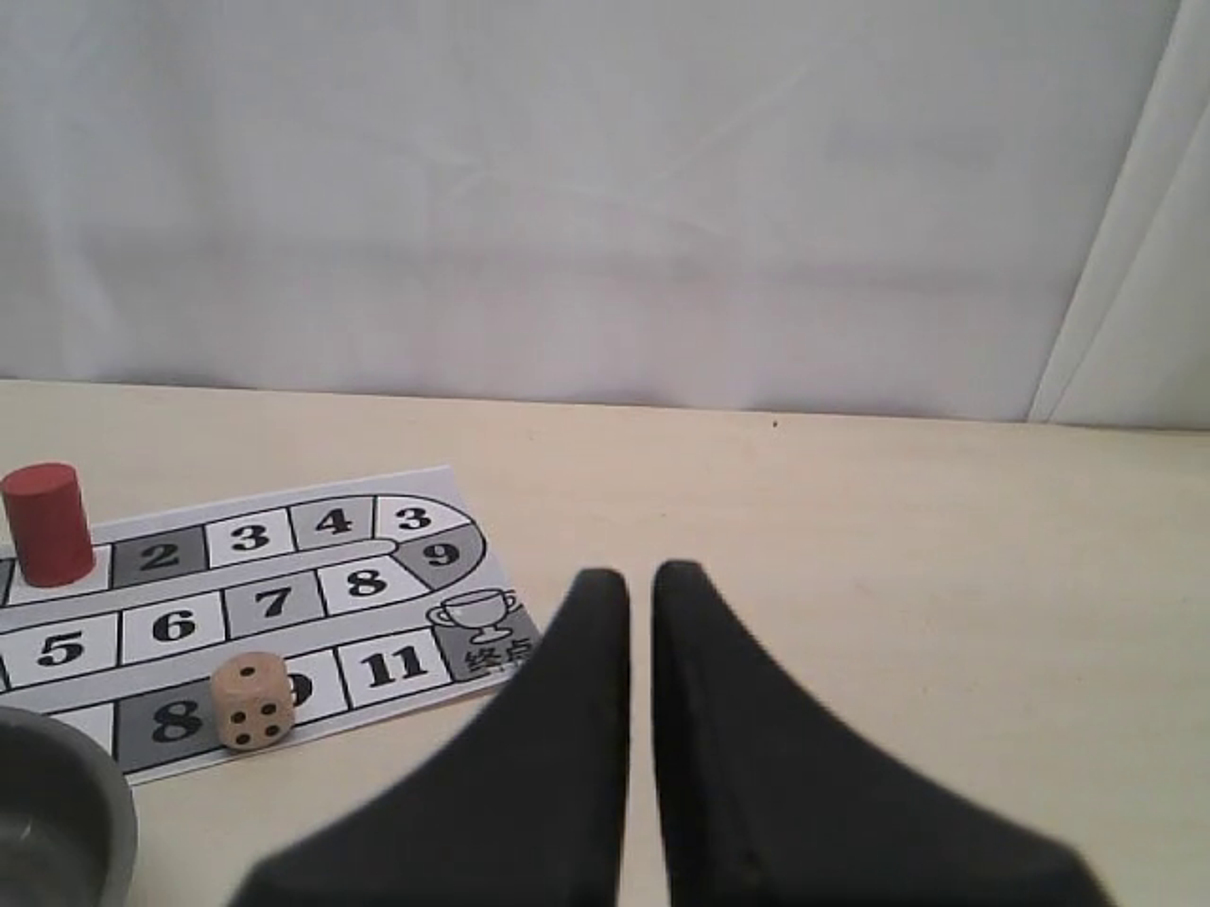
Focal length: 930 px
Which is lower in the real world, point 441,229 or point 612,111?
Point 441,229
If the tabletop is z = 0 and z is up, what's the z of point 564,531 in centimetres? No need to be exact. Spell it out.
Zero centimetres
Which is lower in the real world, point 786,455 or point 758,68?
Point 786,455
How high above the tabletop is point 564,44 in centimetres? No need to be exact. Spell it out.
Twenty-six centimetres
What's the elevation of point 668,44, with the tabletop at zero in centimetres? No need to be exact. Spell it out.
Twenty-six centimetres
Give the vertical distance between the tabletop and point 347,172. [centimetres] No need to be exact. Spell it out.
Seventeen centimetres
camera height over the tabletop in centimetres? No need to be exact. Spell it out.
Thirty centimetres
